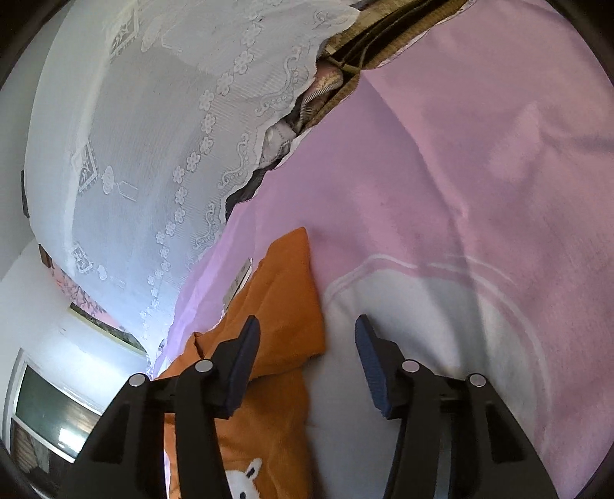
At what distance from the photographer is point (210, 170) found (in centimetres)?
52.5

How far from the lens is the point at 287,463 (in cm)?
8.8

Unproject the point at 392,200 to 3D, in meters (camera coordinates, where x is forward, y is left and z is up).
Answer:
(0.145, -0.055, 0.039)

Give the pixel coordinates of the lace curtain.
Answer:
(154, 134)

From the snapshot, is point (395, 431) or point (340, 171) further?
point (340, 171)

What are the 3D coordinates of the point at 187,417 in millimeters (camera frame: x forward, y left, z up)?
(51, 35, -45)

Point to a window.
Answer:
(46, 418)

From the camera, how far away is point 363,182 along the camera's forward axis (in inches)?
7.07

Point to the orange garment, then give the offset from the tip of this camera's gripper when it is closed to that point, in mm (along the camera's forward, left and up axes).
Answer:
(276, 307), offset (33, 24, 4)

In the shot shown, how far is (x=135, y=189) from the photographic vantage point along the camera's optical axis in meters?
0.531

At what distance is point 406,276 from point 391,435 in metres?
0.074

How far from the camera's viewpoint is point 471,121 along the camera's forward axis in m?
0.106

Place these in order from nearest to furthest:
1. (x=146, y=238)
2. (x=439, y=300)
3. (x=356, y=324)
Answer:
(x=439, y=300) → (x=356, y=324) → (x=146, y=238)

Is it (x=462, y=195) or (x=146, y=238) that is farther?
(x=146, y=238)

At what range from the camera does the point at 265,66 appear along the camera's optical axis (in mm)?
336

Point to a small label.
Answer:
(240, 278)

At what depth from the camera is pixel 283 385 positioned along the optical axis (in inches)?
5.04

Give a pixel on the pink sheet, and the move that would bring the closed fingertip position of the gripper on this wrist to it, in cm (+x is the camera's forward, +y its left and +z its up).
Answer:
[461,154], offset (-2.0, -8.9, 10.0)

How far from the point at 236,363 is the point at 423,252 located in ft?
0.326

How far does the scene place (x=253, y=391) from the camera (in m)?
0.139

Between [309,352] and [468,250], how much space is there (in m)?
0.101

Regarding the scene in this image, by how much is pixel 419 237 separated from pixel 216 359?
11.2 cm
